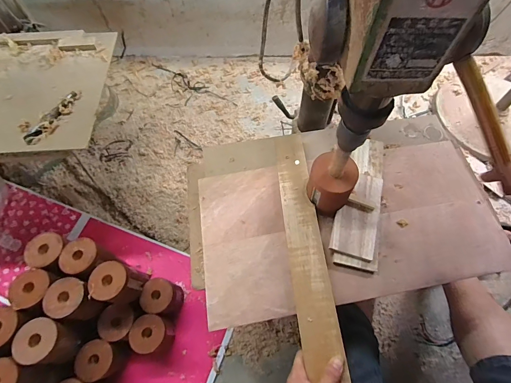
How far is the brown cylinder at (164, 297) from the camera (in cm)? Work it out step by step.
Edge pixels: (139, 298), (184, 298)
True size ~ 11.3 cm
Size in pixels = 184 - 139 = 45 px
Focal length ~ 300 px
Depth = focal length * true size / size in pixels = 300 * 11.3 / 45 = 75.3 cm
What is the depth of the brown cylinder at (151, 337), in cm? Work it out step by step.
Edge pixels: (128, 334), (174, 334)
True size ~ 11.1 cm
Size in pixels = 174 - 128 = 46 px
Depth = focal length * true size / size in pixels = 300 * 11.1 / 46 = 72.4 cm
